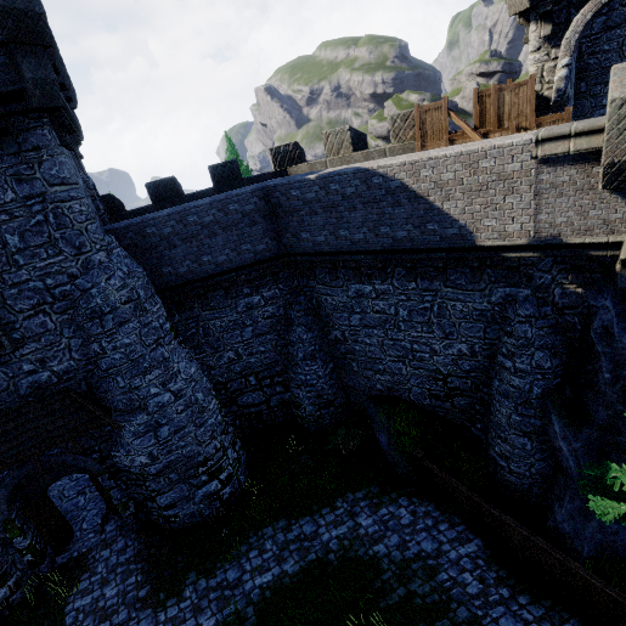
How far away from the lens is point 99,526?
49.3 feet

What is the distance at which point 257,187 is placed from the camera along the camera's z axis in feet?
45.3

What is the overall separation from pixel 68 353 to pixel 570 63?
56.8 ft

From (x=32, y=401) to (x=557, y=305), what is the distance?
1583 centimetres

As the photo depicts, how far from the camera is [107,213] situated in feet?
55.6

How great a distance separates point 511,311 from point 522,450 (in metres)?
4.34

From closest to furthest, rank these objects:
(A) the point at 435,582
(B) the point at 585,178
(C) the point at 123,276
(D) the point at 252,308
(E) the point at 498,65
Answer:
1. (B) the point at 585,178
2. (A) the point at 435,582
3. (C) the point at 123,276
4. (D) the point at 252,308
5. (E) the point at 498,65

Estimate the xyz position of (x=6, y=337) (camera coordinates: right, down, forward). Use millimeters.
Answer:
(-8950, 709, 11040)

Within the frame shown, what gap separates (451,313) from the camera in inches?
510

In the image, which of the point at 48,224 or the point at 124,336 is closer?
the point at 48,224

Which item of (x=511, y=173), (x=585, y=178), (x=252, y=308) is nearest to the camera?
(x=585, y=178)

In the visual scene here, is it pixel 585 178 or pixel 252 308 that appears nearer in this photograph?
pixel 585 178

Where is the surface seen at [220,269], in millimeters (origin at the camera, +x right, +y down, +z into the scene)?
(-3513, -1653, 14636)

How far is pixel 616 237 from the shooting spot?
30.3ft

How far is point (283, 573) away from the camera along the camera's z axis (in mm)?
11914

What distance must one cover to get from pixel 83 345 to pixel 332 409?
9953 mm

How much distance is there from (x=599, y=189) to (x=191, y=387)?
42.2 feet

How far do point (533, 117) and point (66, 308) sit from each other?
1531cm

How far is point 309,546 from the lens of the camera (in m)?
12.5

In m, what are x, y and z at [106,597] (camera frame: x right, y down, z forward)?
(-6.80, 9.35, 12.37)

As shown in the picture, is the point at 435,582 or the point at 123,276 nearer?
the point at 435,582

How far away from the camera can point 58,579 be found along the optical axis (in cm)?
1334

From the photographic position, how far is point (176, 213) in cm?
1360
